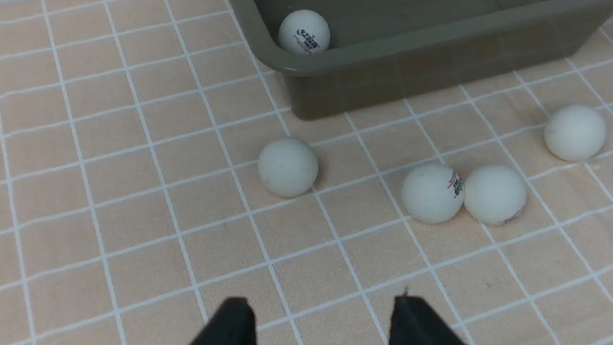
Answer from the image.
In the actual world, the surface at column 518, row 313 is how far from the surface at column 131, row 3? 38.9 centimetres or so.
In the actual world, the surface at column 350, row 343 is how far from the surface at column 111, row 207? 18.0 centimetres or so.
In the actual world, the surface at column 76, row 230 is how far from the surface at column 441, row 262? 23.6 centimetres or so.
